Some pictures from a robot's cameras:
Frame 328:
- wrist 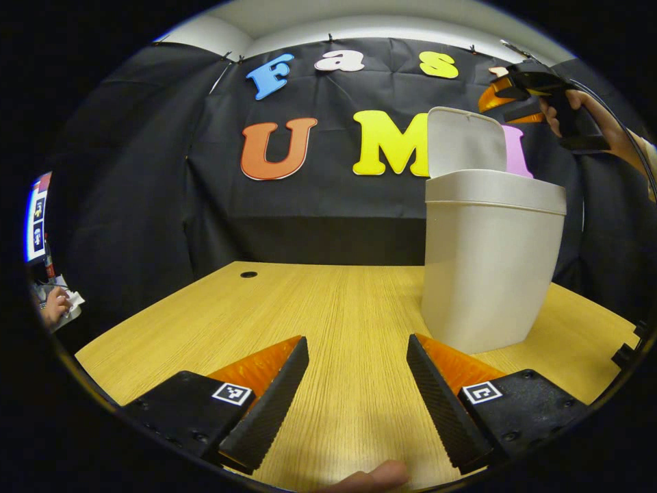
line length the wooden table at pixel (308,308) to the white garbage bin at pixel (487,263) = 340mm.
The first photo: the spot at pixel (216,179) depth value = 725mm.
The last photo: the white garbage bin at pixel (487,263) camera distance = 205mm.
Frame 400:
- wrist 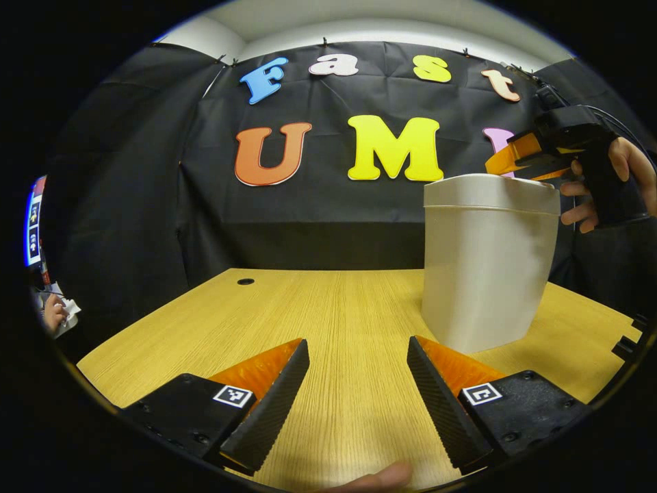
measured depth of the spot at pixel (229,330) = 353mm.
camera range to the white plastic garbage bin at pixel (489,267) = 213mm.
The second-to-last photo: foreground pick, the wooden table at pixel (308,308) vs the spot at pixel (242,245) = The wooden table at pixel (308,308).
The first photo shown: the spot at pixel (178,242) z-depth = 725mm.
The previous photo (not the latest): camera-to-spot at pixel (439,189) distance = 271mm.
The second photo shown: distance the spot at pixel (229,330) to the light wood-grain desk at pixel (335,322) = 205mm.
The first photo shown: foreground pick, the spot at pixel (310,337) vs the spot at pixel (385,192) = The spot at pixel (310,337).
